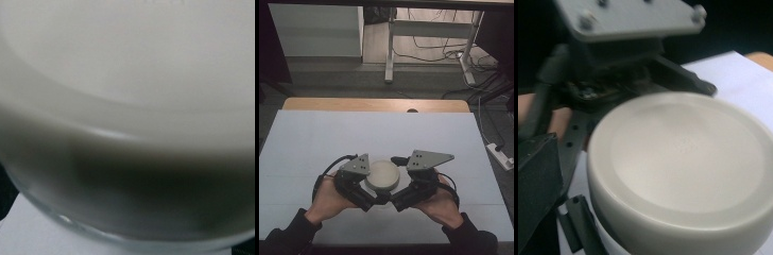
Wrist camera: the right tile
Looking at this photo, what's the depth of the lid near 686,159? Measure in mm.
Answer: Around 98 mm.
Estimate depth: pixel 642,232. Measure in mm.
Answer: Roughly 78 mm from the viewpoint.
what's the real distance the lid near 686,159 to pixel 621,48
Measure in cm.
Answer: Looks like 6.0 cm.
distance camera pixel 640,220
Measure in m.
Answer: 0.077 m or so.
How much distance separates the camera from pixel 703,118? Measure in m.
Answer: 0.118 m from the camera.
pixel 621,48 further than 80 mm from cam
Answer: Yep
